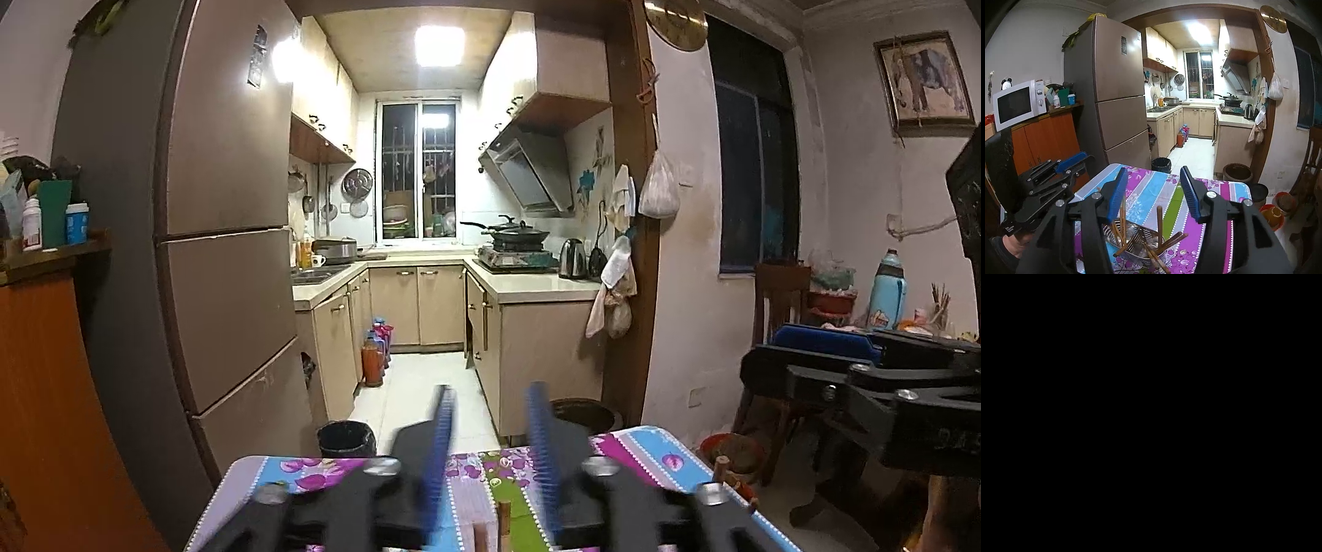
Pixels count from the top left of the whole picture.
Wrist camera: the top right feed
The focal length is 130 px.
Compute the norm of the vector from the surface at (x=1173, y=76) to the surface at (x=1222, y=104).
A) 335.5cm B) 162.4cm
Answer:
B) 162.4cm
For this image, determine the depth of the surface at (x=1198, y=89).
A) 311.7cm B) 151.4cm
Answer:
A) 311.7cm
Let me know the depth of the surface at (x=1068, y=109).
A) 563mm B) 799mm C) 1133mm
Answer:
B) 799mm
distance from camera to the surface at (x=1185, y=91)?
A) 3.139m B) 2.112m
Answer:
A) 3.139m
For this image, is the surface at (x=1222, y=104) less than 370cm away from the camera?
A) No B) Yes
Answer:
B) Yes
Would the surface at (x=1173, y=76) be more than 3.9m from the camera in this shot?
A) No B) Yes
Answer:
A) No
